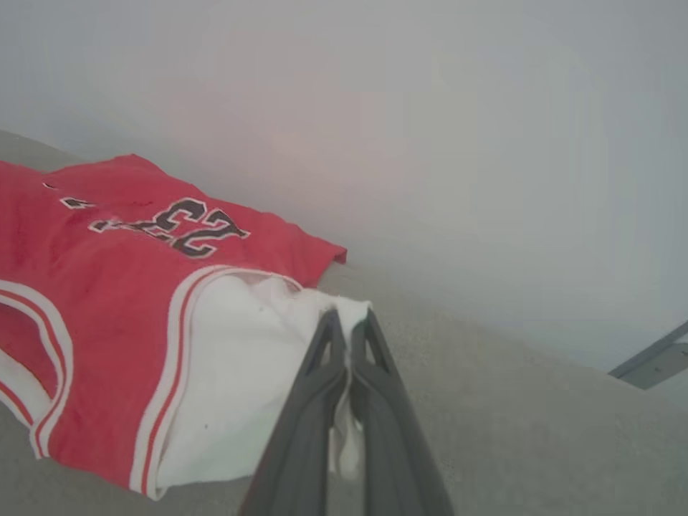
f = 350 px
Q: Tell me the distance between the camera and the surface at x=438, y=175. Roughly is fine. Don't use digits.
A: Thirty-seven centimetres.
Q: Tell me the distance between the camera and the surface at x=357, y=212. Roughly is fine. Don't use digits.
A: Forty-four centimetres.
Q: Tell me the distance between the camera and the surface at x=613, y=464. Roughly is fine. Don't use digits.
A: Twenty-five centimetres.
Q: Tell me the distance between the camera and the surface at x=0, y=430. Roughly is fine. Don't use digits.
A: Twenty-one centimetres.
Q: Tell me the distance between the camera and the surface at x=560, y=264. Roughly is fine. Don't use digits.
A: Forty centimetres.
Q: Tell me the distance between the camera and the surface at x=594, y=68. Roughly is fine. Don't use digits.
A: Twenty-seven centimetres.
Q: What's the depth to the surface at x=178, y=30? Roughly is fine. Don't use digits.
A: Thirty-five centimetres.
